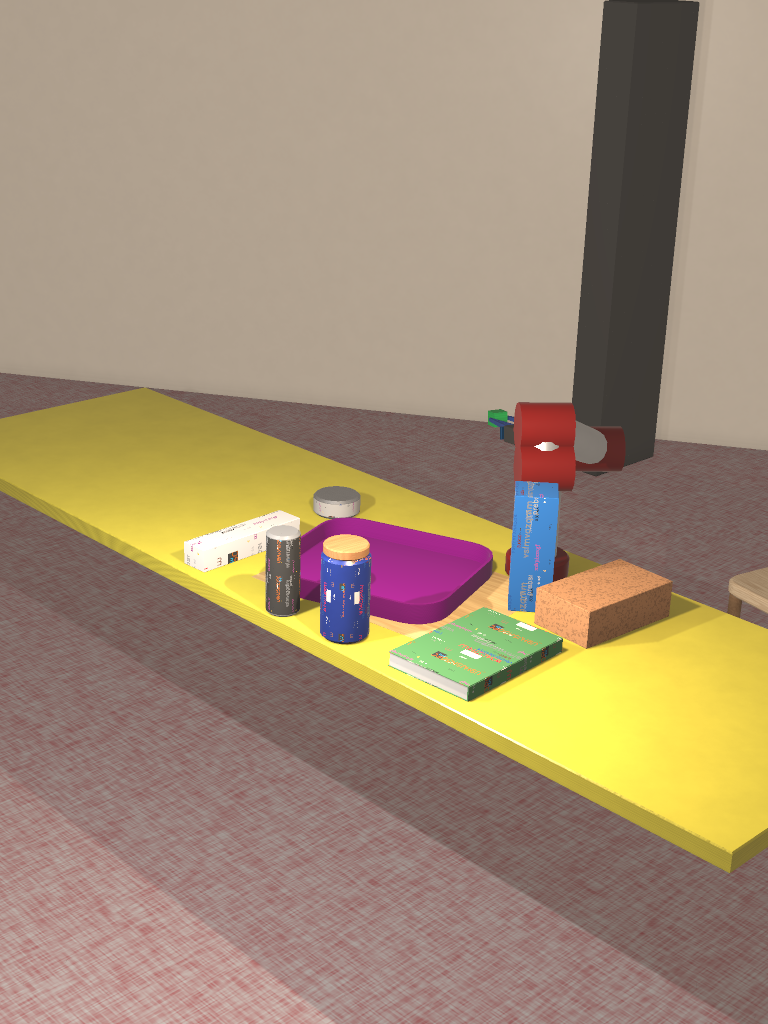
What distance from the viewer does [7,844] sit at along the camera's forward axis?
2967 mm

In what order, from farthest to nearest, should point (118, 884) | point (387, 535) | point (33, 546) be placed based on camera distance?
point (33, 546) > point (118, 884) > point (387, 535)

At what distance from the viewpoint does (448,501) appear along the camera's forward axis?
4.820m

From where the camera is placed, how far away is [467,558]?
250.7 centimetres

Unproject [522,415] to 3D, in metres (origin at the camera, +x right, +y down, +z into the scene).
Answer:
(0.220, -0.153, 2.360)

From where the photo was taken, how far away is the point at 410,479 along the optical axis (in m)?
5.001

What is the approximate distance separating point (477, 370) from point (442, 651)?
349.9cm

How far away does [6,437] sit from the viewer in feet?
9.936

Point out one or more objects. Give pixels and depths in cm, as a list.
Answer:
- box (532, 542): 228.2 cm
- book (475, 653): 213.5 cm

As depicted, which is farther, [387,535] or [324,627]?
[387,535]

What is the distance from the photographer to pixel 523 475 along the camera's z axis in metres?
2.359

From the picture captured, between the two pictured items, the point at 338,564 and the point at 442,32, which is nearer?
the point at 338,564

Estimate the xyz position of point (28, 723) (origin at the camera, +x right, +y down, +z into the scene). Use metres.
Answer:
(-0.816, 0.486, 3.414)

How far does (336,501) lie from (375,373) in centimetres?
304.0

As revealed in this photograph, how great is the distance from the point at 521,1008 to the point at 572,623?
2.521 feet

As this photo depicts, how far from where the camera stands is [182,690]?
11.752 feet

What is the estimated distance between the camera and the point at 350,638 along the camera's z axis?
219.4cm

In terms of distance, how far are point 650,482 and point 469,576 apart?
9.172ft
